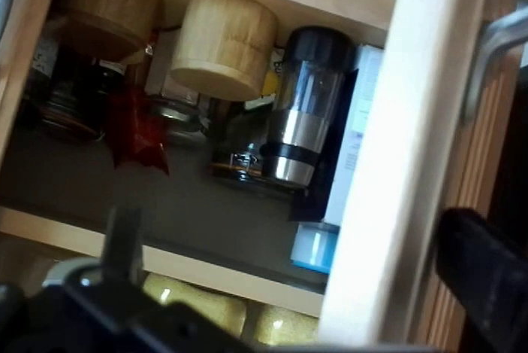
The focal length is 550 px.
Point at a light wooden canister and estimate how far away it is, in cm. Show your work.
Position in the image: (227, 36)
Edge pixels: (180, 33), (269, 58)
Apparent size = sqrt((269 - 180)^2 + (58 - 33)^2) = 92 px
Physical size: about 8.2 cm
Distance = focal length * physical size / apparent size = 550 * 8.2 / 92 = 49.0 cm
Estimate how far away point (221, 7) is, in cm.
47.5
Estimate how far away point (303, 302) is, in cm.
47.1
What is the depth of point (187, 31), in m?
0.49
